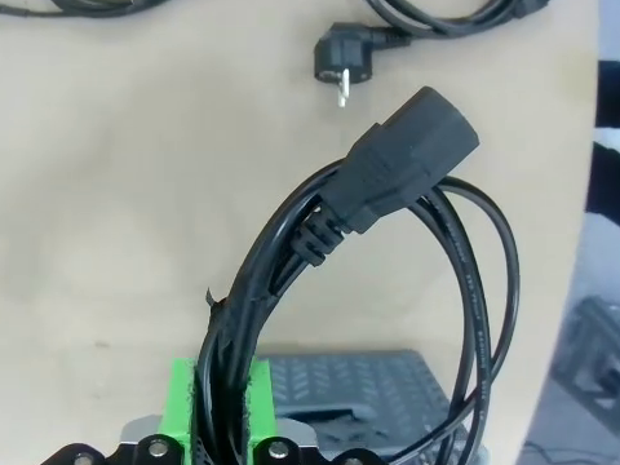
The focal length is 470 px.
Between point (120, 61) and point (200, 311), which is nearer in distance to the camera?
point (120, 61)

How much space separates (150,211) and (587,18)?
372 mm

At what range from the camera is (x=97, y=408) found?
0.384 m

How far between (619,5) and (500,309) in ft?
4.275

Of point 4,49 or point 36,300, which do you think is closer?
point 4,49

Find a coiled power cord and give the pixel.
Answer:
(381, 172)

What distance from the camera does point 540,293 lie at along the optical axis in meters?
0.371

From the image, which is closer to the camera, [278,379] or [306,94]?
[306,94]

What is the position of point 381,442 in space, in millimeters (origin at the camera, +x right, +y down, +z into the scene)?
(45, 128, 265)

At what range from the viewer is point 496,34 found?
302mm

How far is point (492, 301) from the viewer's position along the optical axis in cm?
37.0

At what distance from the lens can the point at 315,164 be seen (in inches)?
12.86

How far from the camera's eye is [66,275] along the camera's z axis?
341 millimetres

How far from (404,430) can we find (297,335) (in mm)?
125

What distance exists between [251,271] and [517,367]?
361mm

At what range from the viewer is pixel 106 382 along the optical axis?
0.375 m

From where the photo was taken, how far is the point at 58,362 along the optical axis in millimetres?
366

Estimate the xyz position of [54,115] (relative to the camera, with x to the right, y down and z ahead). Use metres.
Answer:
(-0.185, -0.089, 0.301)
